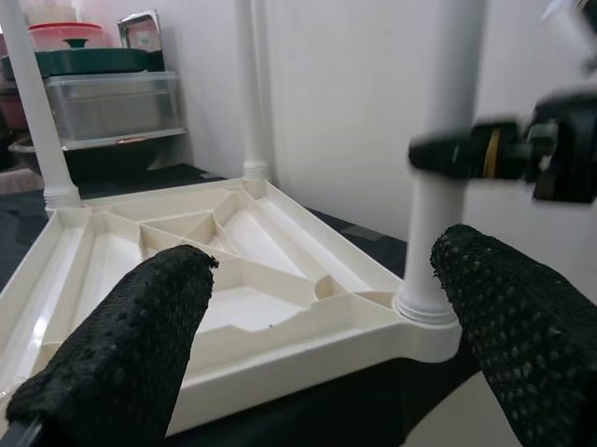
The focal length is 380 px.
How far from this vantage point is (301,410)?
254 millimetres

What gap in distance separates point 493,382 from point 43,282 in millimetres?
434

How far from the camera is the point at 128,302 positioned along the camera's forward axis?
0.068m

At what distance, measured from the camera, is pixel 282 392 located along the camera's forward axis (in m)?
0.257

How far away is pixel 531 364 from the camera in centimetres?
6.6

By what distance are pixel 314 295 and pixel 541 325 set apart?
28.2cm

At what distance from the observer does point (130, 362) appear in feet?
0.199

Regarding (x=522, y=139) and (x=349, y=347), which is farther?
(x=349, y=347)

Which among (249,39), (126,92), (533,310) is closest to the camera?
(533,310)

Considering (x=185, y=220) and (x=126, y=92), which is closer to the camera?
(x=185, y=220)

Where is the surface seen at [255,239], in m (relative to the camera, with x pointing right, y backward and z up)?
(-0.057, -0.506, -0.022)

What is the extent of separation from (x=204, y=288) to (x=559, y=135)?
0.620 ft

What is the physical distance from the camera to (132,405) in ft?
0.204

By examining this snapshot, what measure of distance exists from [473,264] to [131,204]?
1.898 ft

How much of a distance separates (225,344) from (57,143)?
45.3 cm

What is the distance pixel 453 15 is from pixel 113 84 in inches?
31.71

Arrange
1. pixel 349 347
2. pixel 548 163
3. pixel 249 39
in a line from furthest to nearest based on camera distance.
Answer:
pixel 249 39 > pixel 349 347 > pixel 548 163

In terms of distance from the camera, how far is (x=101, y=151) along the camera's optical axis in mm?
853

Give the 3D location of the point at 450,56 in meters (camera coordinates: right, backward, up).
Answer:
(0.091, -0.228, 0.100)

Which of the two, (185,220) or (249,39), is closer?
(185,220)

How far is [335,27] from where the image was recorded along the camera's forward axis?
1.806 feet

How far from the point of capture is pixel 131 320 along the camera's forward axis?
6.3cm

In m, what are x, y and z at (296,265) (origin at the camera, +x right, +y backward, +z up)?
(-0.003, -0.433, -0.048)
